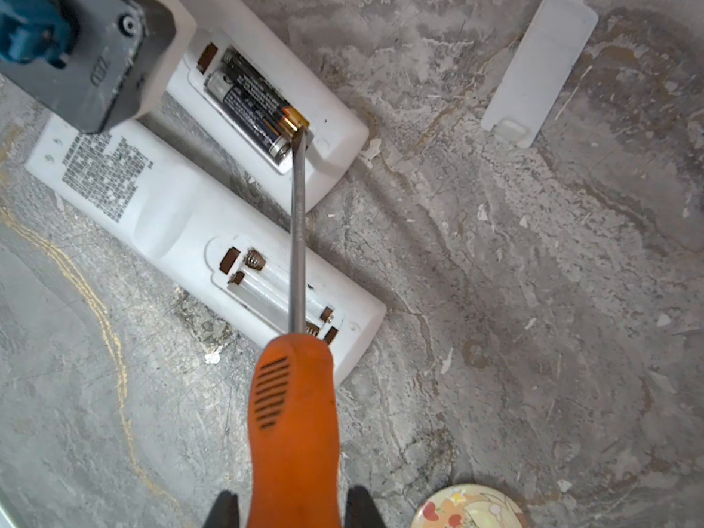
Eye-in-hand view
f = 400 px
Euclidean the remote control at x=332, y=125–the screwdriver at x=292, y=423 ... 13.2 cm
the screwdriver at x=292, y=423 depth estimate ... 8.1 cm
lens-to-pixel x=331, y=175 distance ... 18.5 cm
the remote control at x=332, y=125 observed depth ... 18.0 cm
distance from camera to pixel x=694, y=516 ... 21.7 cm
